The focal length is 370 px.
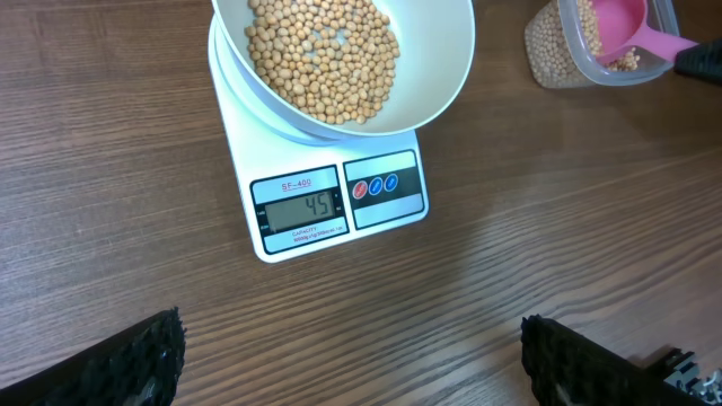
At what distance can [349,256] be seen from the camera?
306mm

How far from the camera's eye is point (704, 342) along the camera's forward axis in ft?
1.572

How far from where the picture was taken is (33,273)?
0.746ft

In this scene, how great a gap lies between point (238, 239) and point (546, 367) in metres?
0.233

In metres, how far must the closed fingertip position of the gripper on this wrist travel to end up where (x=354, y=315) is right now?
0.217

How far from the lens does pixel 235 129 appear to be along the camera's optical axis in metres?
0.259

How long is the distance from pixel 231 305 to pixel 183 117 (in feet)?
0.468

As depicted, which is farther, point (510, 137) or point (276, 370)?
point (510, 137)

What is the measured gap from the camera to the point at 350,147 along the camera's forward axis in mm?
291

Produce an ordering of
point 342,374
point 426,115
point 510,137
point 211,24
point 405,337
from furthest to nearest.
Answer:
1. point 510,137
2. point 405,337
3. point 342,374
4. point 211,24
5. point 426,115

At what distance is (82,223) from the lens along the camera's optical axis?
239mm

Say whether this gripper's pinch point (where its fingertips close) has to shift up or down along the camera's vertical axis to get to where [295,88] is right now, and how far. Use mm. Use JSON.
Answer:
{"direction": "up", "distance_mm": 111}

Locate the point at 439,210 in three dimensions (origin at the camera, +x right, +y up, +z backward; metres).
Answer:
(0.072, -0.006, -0.344)

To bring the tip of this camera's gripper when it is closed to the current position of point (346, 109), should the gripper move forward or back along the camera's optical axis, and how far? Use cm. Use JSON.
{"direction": "forward", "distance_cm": 16.5}

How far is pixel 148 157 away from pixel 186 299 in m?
0.104

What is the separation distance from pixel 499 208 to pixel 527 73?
0.159 m

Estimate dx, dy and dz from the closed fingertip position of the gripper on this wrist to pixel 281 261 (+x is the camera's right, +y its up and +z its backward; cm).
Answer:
(-6.0, -0.9, -17.9)

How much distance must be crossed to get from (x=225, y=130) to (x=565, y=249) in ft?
1.202

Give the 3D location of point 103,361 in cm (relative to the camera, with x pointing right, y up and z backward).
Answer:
(-4.8, -2.9, -6.7)

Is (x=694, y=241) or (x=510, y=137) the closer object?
(x=510, y=137)

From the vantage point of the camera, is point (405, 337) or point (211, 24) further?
point (405, 337)

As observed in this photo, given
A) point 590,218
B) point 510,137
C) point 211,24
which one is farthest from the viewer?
point 590,218

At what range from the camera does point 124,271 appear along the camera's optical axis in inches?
9.67

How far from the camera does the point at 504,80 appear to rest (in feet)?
1.282

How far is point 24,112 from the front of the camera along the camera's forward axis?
23.4cm

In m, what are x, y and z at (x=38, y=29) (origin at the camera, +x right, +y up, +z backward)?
(-0.215, 0.116, -0.241)

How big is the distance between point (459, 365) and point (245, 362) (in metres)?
0.192
